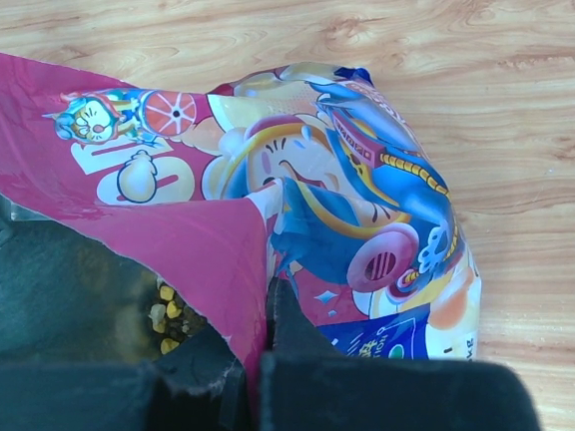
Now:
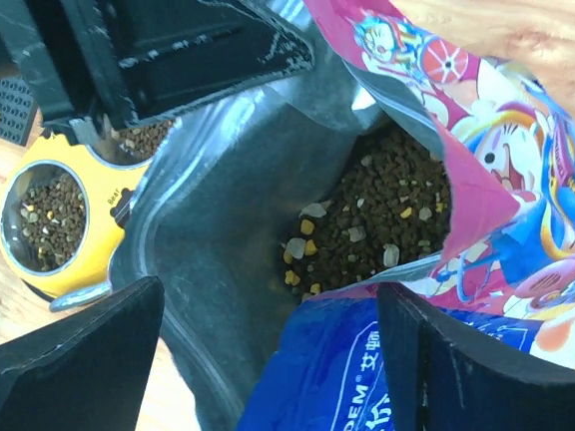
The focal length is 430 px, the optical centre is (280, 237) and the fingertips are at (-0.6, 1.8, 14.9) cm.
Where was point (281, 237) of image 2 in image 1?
[145, 309]
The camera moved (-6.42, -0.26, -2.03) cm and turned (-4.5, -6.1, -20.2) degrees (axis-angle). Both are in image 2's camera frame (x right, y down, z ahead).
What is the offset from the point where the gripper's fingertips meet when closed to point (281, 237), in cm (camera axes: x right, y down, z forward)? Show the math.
Same point in image 1: (145, 309)
Lens distortion: small
Without the rotation = (145, 309) rotated by (4.5, 6.1, 20.2) degrees = (184, 232)
Disparity in x = 184 − 281 = -97 px
Pixels from centre = 184 − 280 = -96 px
Depth = (focal length × move right − pixels from centre × move ahead) / disparity = (430 × (-6.42) − (-96) × (-2.03)) / (-97) = (-2760.6 − 194.88) / (-97) = -2955.48 / (-97) = 30.5 cm
Right of the camera = (x − centre x) × depth / focal length = (281 − 280) × 30.5 / 430 = 0.1 cm
Down from the camera = (y − centre y) × depth / focal length = (237 − 237) × 30.5 / 430 = 0.0 cm
Offset = (right, down, depth) − fingertips = (0.1, 0.0, 30.5) − (-0.6, 1.8, 14.9) = (0.7, -1.8, 15.6) cm
Would the fingertips close on that exact spot? no
